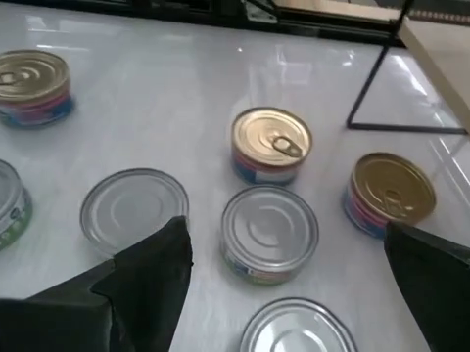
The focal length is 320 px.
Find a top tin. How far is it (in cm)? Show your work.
Position in the image: (271, 136)
Edges: (232, 137), (310, 137)
Span in pixels = 310 - 232 = 78 px
True span: about 8.4 cm
Depth = focal length * true span / span in pixels = 320 * 8.4 / 78 = 34.5 cm
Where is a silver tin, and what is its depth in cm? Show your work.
Position in the image: (134, 200)
Edges: (82, 230), (177, 181)
Span in pixels = sqrt((177 - 82)^2 + (230 - 181)^2) = 107 px
True span: about 8.4 cm
Depth = focal length * true span / span in pixels = 320 * 8.4 / 107 = 25.1 cm
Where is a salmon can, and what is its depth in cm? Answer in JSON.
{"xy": [21, 78], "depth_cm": 32.9}
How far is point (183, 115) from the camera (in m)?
0.398
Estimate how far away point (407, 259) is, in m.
0.092
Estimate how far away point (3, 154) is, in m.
0.319
